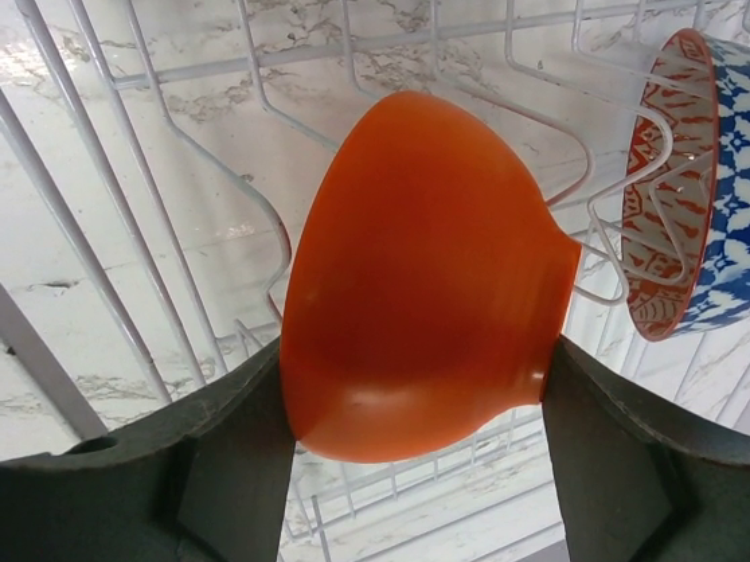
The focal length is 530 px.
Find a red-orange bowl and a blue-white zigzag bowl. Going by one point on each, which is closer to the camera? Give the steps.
Red-orange bowl: at (417, 256), depth ≈ 11.4 cm
Blue-white zigzag bowl: at (746, 175), depth ≈ 15.0 cm
Depths: 11.4 < 15.0
Answer: red-orange bowl
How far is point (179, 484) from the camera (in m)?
0.072
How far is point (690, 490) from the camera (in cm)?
6.2
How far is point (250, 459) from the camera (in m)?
0.099
